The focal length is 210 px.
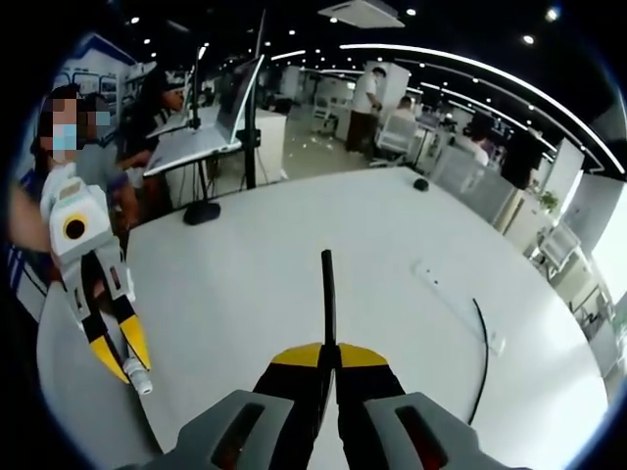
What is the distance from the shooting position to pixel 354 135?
322.7 cm

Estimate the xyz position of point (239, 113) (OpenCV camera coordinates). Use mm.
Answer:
(-196, -307, 394)

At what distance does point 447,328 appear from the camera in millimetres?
325

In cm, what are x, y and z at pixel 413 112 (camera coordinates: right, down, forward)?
(132.3, -188.8, 235.2)

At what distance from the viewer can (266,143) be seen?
1.755 m

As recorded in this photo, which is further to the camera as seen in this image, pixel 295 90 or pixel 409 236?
pixel 295 90

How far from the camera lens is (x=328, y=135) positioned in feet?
13.425

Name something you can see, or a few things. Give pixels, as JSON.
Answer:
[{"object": "cable", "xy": [327, 289]}]

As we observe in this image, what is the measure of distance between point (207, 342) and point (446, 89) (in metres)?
6.314

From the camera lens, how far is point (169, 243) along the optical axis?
1.228 feet

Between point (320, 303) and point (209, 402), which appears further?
point (320, 303)

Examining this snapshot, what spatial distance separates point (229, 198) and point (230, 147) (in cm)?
14.7

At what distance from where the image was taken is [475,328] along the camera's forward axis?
32.5 cm

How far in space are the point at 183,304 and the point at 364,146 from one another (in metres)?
3.656

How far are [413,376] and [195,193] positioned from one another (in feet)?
6.593

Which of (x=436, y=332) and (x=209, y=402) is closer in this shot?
(x=209, y=402)

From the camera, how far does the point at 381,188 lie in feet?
2.344

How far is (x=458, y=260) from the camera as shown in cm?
48.2
